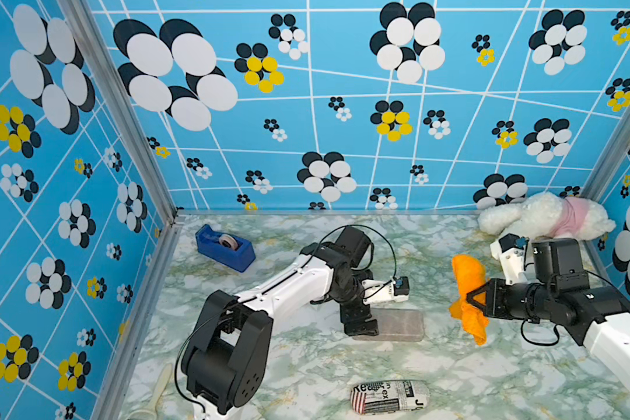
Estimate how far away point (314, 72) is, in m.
0.959
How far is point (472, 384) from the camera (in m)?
0.909
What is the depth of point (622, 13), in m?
0.853
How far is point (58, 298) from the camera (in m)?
0.817
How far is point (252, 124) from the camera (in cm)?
105.3
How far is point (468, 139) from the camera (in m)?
1.090
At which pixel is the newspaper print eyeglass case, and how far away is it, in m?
(375, 396), 0.860 m
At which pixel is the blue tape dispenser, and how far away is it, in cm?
(237, 254), 105.8 cm
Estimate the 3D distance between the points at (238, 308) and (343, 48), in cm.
64.2
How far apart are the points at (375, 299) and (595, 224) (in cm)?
64.1
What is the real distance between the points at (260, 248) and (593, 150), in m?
0.907
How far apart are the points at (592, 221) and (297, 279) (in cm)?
82.9
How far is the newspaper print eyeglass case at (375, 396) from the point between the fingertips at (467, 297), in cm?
26.9
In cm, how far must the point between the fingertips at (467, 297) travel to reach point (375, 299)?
17.5
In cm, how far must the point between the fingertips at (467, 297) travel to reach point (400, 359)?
22.6
